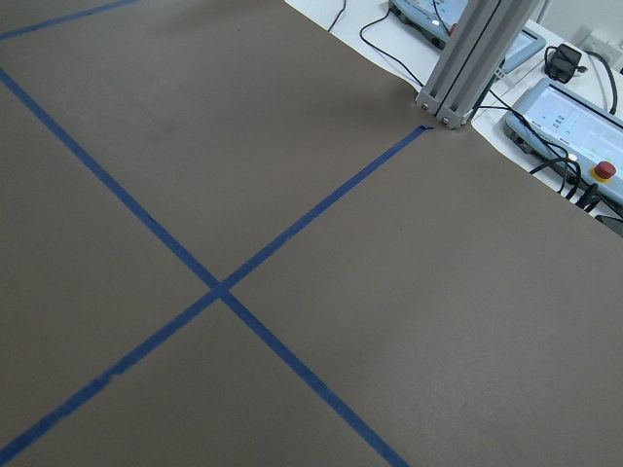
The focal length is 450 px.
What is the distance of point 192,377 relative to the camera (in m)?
0.337

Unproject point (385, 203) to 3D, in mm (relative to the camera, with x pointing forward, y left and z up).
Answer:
(484, -79, 30)

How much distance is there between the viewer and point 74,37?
1.734 ft

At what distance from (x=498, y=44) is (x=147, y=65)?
39.8 centimetres

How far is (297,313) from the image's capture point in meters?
0.386

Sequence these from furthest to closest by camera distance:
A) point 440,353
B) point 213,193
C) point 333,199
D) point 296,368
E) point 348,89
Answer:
point 348,89 > point 333,199 > point 213,193 > point 440,353 > point 296,368

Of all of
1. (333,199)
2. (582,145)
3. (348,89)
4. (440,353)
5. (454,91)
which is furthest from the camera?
(582,145)

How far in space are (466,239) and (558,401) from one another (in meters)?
0.173

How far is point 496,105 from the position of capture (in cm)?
83.6

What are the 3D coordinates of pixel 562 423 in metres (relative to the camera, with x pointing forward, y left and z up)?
(0.381, -0.212, -0.163)

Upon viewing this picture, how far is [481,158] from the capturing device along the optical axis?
56.6 cm

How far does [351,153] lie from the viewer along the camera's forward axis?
519mm

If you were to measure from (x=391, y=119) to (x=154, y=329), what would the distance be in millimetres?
382

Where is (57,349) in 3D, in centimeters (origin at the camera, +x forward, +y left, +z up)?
(32.7, 18.5, -8.6)

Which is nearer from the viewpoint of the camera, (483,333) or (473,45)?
(483,333)

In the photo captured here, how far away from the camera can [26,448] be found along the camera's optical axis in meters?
0.288

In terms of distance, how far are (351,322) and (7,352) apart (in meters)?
0.262

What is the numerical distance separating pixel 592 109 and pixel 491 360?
0.674m

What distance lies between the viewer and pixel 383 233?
1.509 ft

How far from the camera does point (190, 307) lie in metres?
0.368

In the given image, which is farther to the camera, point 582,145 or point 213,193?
point 582,145

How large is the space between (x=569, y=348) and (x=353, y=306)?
0.705 feet
